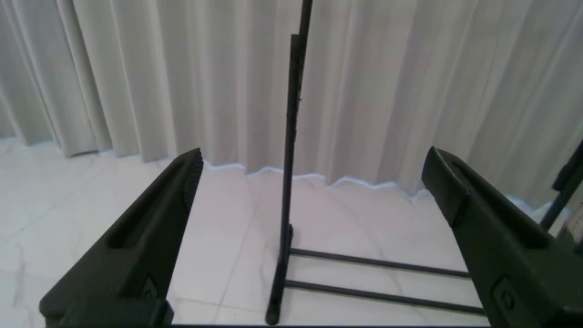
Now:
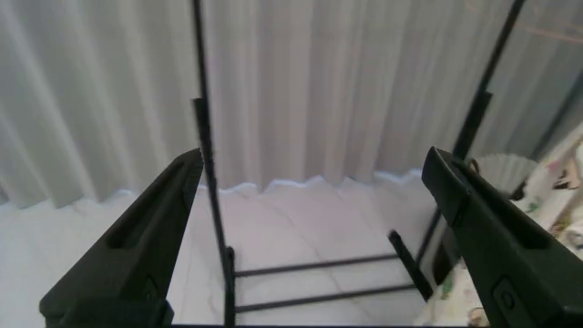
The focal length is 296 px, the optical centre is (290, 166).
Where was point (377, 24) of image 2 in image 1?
[488, 18]
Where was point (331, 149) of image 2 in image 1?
[411, 153]
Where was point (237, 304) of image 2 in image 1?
[287, 278]
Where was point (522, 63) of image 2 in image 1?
out of view
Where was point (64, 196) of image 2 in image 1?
[152, 153]
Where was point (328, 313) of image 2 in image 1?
[385, 314]
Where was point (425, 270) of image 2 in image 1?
hidden
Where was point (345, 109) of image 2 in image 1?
[435, 109]
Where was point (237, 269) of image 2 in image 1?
[293, 246]
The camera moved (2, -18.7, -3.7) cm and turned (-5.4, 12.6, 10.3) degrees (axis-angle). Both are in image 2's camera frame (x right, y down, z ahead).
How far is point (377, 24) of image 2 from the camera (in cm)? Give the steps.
Same point in image 1: (488, 18)
Lens distortion: small
Corrected for the turn = (488, 18) rotated by (5.4, -12.6, -10.3) degrees = (384, -27)
Shift in y = -27 - 24 = -51 px
Pixels from centre = -27 - 166 = -193 px
Depth = (focal length · move down - pixels from centre · move ahead) / shift = (296 · (-18.7) - (-193) · (-3.7)) / (-51) = (-5535.2 - 714.1) / (-51) = -6249.3 / (-51) = 122.5 cm
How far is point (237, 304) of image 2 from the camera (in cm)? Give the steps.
Same point in image 1: (287, 278)
Lens distortion: small
Corrected for the turn = (287, 278) rotated by (5.4, -12.6, -10.3) degrees = (240, 254)
Shift in y = 254 - 304 = -50 px
Pixels from centre = 254 - 166 = 88 px
Depth = (focal length · move down - pixels from centre · move ahead) / shift = (296 · (-18.7) - 88 · (-3.7)) / (-50) = (-5535.2 - (-325.6)) / (-50) = -5209.6 / (-50) = 104.2 cm
